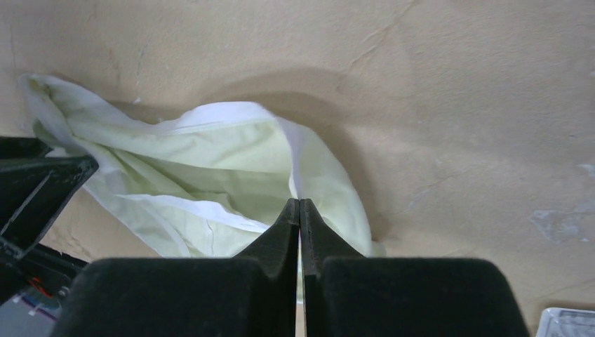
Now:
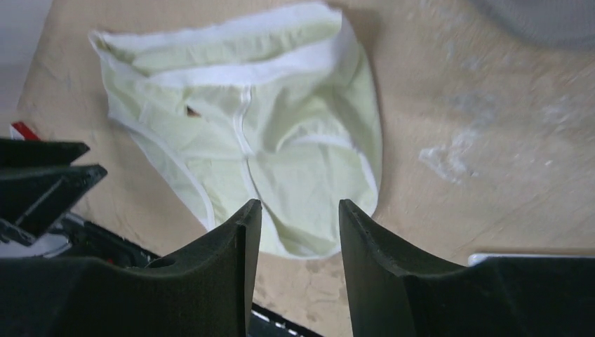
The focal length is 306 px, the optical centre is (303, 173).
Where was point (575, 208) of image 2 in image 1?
out of view
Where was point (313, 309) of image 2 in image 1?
out of view
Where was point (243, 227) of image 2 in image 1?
on the gripper
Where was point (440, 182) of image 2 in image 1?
[542, 242]
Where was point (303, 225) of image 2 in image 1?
hidden
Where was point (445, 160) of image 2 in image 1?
[558, 223]
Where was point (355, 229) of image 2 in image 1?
on the gripper
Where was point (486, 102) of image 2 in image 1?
out of view
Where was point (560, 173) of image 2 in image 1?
out of view
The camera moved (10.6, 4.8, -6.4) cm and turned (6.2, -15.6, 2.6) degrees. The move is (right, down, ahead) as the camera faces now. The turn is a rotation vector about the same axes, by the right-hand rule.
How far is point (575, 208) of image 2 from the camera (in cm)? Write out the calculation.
Same point in image 1: out of view, so can't triangulate
Estimated depth: about 17.1 cm
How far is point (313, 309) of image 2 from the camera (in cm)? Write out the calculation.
Same point in image 1: out of view, so can't triangulate
Estimated depth: about 33.4 cm
